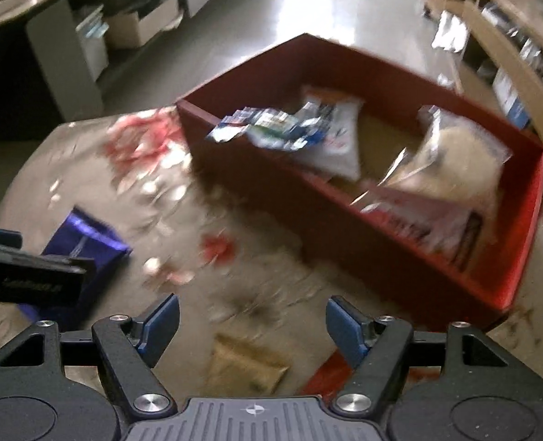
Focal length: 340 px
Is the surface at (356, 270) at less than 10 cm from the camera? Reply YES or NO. NO
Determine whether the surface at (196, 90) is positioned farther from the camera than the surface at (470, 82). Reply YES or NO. NO
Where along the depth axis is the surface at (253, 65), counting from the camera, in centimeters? 28.9 cm from the camera.
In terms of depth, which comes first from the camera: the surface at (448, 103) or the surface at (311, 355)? It's the surface at (311, 355).
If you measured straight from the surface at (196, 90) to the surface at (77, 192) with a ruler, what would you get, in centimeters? Somewhere around 14.6 cm.
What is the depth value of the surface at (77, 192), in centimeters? It's 28.1 cm away.
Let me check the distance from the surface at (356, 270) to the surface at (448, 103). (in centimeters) approx 17.6 cm
